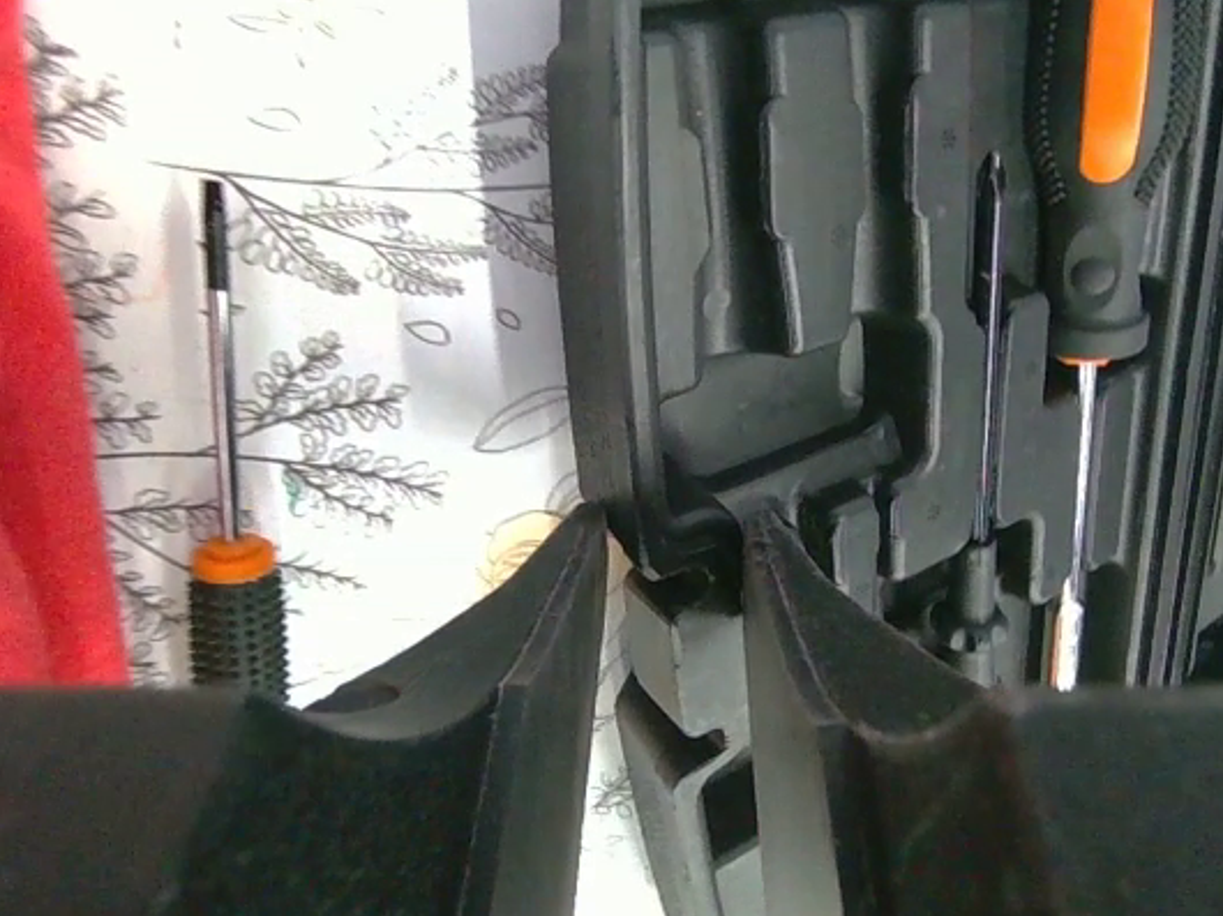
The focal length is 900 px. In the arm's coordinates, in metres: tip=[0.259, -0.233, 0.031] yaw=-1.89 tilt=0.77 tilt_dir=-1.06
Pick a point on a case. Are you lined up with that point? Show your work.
Case: pixel (788, 65)
Where the gripper would land, going straight down: (671, 523)
Error right in the image ≈ 0.014 m
Error up in the image ≈ 0.071 m
Image right, in the arm's axes = (cos(yaw), sin(yaw)) = (cos(-1.89), sin(-1.89)) = (-0.314, -0.949)
Image up, in the arm's axes = (-sin(yaw), cos(yaw)) = (0.949, -0.314)
Move = error right × image right + error up × image up = 0.014 × (-0.314, -0.949) + 0.071 × (0.949, -0.314) = (0.063, -0.036) m
New position = tip + move = (0.259, -0.233) + (0.063, -0.036) = (0.322, -0.269) m
Distance to move = √(0.063² + (-0.036)²) = 0.073 m
Lined up (within 0.02 m)? 0.073 ≥ 0.02, so no
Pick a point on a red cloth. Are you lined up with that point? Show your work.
Red cloth: pixel (33, 607)
Where the gripper would land, going straight down: (671, 523)
Error right in the image ≈ -0.085 m
Error up in the image ≈ 0.013 m (measured parallel to the ground, though from here the point appears below the landing spot)
Image right, in the arm's axes = (cos(yaw), sin(yaw)) = (cos(-1.89), sin(-1.89)) = (-0.314, -0.949)
Image up, in the arm's axes = (-sin(yaw), cos(yaw)) = (0.949, -0.314)
Move = error right × image right + error up × image up = -0.085 × (-0.314, -0.949) + 0.013 × (0.949, -0.314) = (0.039, 0.077) m
New position = tip + move = (0.259, -0.233) + (0.039, 0.077) = (0.298, -0.156) m
Distance to move = √(0.039² + 0.077²) = 0.086 m
Lined up (within 0.02 m)? 0.086 ≥ 0.02, so no
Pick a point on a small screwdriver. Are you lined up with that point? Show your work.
Small screwdriver: pixel (1120, 5)
Where the gripper would land, going straight down: (671, 523)
Error right in the image ≈ 0.084 m
Error up in the image ≈ 0.083 m
Image right, in the arm's axes = (cos(yaw), sin(yaw)) = (cos(-1.89), sin(-1.89)) = (-0.314, -0.949)
Image up, in the arm's axes = (-sin(yaw), cos(yaw)) = (0.949, -0.314)
Move = error right × image right + error up × image up = 0.084 × (-0.314, -0.949) + 0.083 × (0.949, -0.314) = (0.052, -0.106) m
New position = tip + move = (0.259, -0.233) + (0.052, -0.106) = (0.311, -0.339) m
Distance to move = √(0.052² + (-0.106)²) = 0.118 m
Lined up (within 0.02 m)? 0.118 ≥ 0.02, so no
